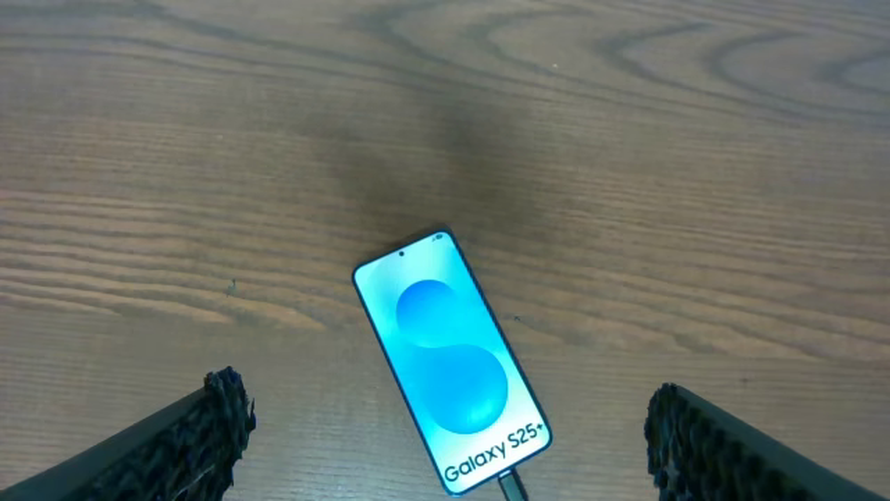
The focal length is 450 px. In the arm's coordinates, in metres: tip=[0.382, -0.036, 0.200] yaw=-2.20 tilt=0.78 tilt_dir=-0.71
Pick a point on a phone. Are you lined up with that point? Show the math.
Phone: pixel (480, 422)
Going straight down, the gripper lands at: (421, 403)
Gap right in the image ≈ 0.037 m
Gap up in the image ≈ -0.012 m
Image right, in the arm's axes = (cos(yaw), sin(yaw)) = (cos(-2.20), sin(-2.20)) = (-0.589, -0.808)
Image up, in the arm's axes = (-sin(yaw), cos(yaw)) = (0.808, -0.589)
Move = gap right × image right + gap up × image up = 0.037 × (-0.589, -0.808) + (-0.012) × (0.808, -0.589) = (-0.031, -0.023) m
New position = tip + move = (0.382, -0.036) + (-0.031, -0.023) = (0.351, -0.059) m
Distance to move = √((-0.031)² + (-0.023)²) = 0.039 m
Lined up (within 0.02 m)? 0.039 ≥ 0.02, so no
